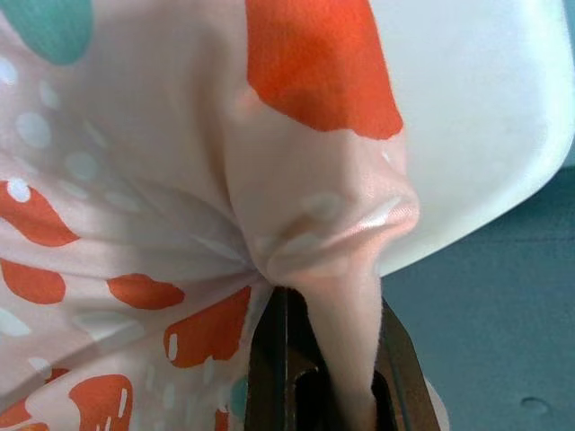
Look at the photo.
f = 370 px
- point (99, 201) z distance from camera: 10.4 cm
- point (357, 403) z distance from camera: 6.3 cm
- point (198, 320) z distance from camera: 11.1 cm
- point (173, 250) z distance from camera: 11.1 cm
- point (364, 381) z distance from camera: 6.5 cm
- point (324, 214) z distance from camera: 6.6 cm
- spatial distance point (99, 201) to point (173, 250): 2.5 cm
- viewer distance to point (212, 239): 10.6 cm
